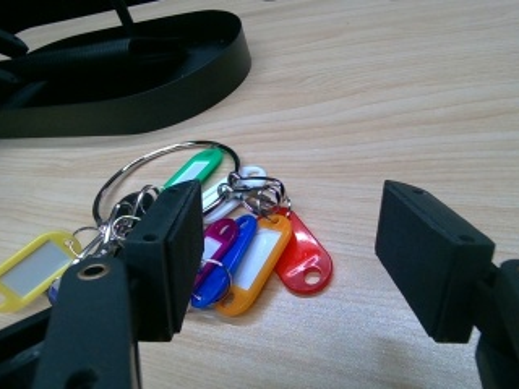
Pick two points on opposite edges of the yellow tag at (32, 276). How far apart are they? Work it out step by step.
True size ~ 2.1 cm
Endpoints: (16, 254), (43, 291)
Apparent size = sqrt((43 - 16)**2 + (291 - 254)**2) = 46 px
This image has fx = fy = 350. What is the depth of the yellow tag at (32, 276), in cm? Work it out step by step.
Depth = focal length * true size / apparent size = 350 * 2.1 / 46 = 16.0 cm
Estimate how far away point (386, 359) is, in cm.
11.5
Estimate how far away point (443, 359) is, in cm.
11.1
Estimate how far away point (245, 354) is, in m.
0.13
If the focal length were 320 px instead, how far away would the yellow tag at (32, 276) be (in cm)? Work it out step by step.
Depth = focal length * true size / apparent size = 320 * 2.1 / 46 = 14.6 cm
